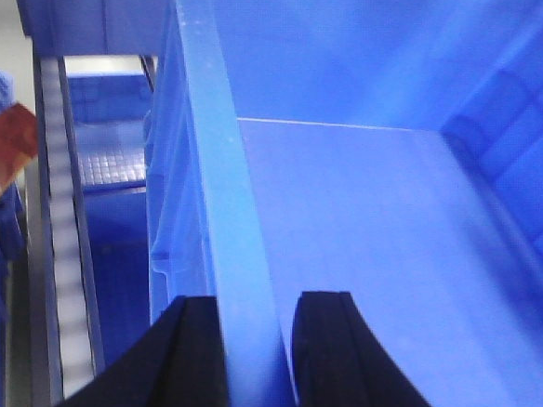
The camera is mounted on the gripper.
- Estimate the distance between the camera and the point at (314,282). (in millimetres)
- 306 millimetres
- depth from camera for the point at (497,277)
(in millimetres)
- 356 millimetres
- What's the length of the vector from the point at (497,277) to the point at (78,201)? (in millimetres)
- 388 millimetres
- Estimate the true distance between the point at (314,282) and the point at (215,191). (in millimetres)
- 210 millimetres
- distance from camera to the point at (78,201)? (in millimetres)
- 463 millimetres
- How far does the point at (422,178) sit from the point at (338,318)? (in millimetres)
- 318 millimetres
